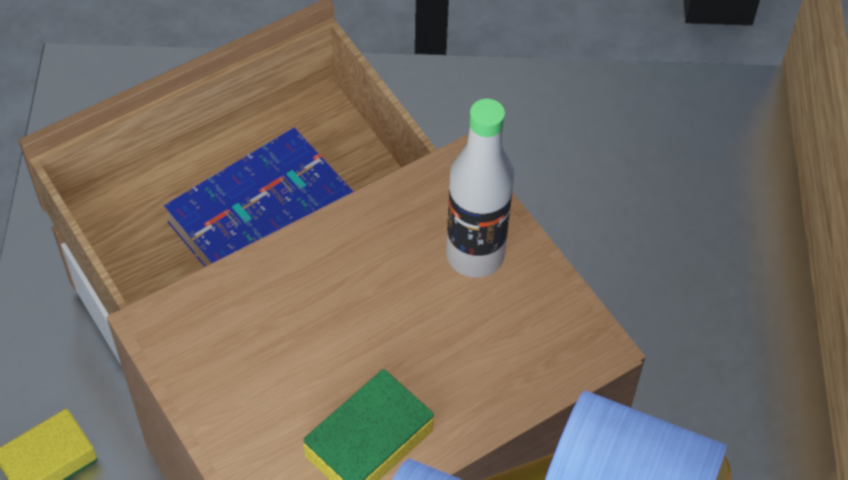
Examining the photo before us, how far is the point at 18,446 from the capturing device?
172.2 centimetres

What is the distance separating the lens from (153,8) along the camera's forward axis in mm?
3230

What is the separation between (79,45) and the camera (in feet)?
6.835

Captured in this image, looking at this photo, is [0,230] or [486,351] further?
[0,230]

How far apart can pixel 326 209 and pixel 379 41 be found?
1.646 meters

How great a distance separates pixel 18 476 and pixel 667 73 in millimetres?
985

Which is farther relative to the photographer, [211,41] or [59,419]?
[211,41]

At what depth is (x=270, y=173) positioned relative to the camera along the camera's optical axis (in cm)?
174.1

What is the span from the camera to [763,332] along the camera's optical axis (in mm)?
1860

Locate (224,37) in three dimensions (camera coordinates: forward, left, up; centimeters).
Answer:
(319.1, 41.2, 41.8)

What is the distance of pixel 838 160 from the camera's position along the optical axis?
70.70 inches

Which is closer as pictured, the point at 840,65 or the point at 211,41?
the point at 840,65

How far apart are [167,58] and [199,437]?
0.770 m

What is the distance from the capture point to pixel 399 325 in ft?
4.977

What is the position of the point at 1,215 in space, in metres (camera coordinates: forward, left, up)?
(2.942, 0.804, 0.047)

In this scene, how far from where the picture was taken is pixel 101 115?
167.9cm
